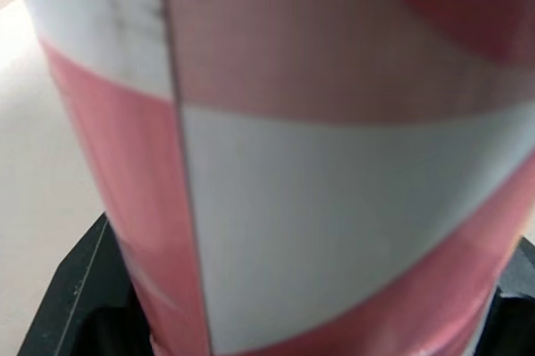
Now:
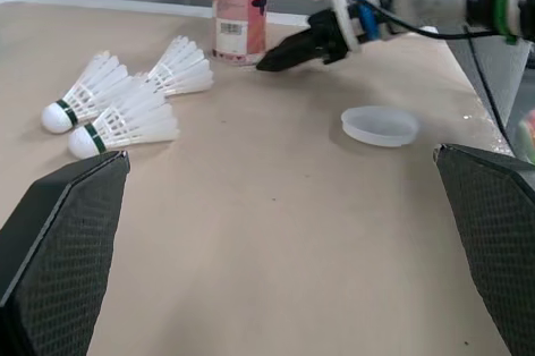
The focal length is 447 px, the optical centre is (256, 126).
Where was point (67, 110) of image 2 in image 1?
out of view
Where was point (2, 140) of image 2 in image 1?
out of view
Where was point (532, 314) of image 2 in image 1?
on the gripper
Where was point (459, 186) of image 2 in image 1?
on the gripper
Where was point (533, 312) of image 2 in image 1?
on the gripper
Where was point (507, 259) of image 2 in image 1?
on the gripper
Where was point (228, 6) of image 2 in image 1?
out of view
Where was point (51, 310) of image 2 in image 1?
on the gripper
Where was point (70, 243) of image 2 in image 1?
on the gripper
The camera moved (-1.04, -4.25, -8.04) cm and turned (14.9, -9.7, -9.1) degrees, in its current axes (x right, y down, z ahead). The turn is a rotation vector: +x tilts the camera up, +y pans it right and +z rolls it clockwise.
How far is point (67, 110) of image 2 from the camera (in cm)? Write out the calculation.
Same point in image 1: out of view, so can't triangulate
Depth ≈ 35.3 cm
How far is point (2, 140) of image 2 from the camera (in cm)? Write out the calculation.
Same point in image 1: out of view, so can't triangulate
Depth ≈ 34.4 cm
